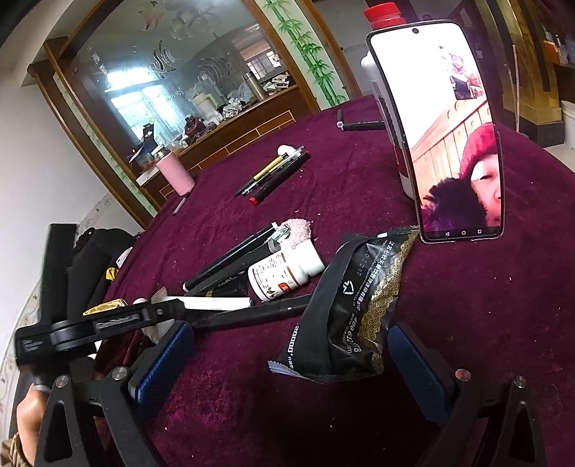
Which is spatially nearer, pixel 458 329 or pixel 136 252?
pixel 458 329

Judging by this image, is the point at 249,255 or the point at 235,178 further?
the point at 235,178

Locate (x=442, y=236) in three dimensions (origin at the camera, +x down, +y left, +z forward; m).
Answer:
(0.000, -0.124, 0.162)

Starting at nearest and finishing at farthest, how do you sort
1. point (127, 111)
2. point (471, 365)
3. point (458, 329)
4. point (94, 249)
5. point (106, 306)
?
1. point (471, 365)
2. point (458, 329)
3. point (106, 306)
4. point (94, 249)
5. point (127, 111)

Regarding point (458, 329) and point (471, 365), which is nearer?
point (471, 365)

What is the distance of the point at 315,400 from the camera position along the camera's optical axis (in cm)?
12.5

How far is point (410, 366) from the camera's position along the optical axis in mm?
76

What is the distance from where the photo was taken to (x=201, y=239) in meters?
0.389

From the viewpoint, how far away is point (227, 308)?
0.695 feet

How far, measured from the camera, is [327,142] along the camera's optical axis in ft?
1.467

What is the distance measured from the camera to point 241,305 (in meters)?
0.210

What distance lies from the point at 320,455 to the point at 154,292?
1.138ft

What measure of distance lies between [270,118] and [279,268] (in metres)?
1.191

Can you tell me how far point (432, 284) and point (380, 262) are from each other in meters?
0.045

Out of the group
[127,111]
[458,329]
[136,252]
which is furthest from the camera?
[127,111]

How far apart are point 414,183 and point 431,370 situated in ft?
0.441

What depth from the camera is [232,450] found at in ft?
0.371

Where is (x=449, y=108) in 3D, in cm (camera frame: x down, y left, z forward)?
(-8.6, -10.7, 11.4)

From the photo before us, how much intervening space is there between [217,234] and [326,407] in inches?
12.07

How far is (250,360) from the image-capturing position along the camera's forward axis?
0.564 feet

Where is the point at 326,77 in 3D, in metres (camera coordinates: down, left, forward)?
(-0.923, -0.220, 1.164)

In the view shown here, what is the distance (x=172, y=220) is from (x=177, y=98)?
1.146m

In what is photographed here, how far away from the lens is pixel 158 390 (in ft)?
0.215
